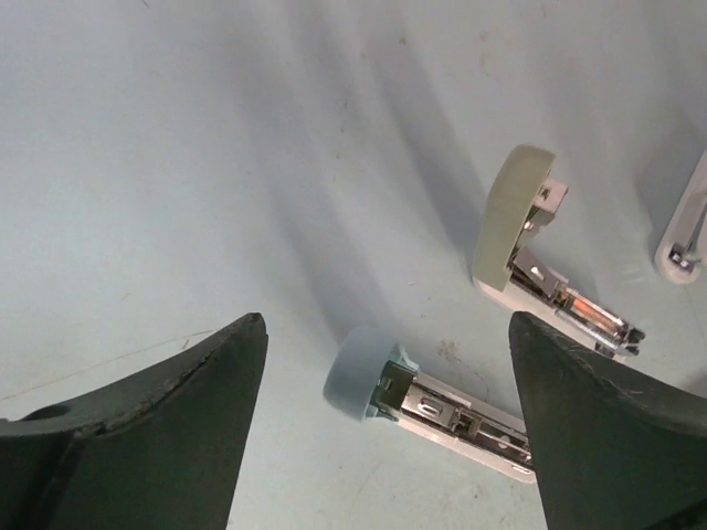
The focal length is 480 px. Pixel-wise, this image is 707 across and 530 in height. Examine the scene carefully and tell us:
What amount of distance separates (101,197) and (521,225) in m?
0.205

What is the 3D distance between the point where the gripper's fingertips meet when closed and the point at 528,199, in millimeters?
67

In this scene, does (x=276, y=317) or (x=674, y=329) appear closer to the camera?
(x=276, y=317)

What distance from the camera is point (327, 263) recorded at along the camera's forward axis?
10.22 inches

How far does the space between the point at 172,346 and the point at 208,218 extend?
0.067 meters

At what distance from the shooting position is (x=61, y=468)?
0.200 ft

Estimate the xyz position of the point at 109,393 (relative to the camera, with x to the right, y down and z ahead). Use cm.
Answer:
(-4.4, 2.3, 9.0)

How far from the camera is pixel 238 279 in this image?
25.2cm

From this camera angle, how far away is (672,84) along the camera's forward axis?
1.027ft

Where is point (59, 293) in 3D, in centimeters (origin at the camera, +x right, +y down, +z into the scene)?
(-14.0, 1.3, 23.9)

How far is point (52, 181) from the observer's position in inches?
9.73

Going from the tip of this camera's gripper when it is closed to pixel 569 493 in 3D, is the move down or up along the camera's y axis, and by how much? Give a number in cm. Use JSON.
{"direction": "down", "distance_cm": 3.1}

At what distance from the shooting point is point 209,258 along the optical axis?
0.252 metres

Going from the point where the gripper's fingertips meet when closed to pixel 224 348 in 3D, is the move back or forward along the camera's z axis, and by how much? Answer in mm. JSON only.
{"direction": "back", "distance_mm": 32}

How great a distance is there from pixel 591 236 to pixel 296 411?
0.671 ft

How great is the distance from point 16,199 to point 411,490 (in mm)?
245

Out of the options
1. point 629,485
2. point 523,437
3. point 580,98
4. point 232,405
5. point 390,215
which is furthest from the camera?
point 580,98

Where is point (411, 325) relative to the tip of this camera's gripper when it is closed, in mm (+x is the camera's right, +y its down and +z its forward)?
(22, 15, 112)

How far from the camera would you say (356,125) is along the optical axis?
0.274m

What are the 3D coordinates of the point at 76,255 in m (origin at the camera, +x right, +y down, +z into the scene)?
(-0.134, -0.005, 0.243)

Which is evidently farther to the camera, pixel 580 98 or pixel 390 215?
pixel 580 98

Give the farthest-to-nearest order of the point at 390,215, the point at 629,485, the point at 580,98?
1. the point at 580,98
2. the point at 390,215
3. the point at 629,485

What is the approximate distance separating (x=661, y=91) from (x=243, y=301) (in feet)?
1.019

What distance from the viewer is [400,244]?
0.875 ft

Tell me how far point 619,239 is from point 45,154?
326mm

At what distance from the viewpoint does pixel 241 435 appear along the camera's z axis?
0.128 meters

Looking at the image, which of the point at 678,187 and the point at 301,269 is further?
the point at 678,187
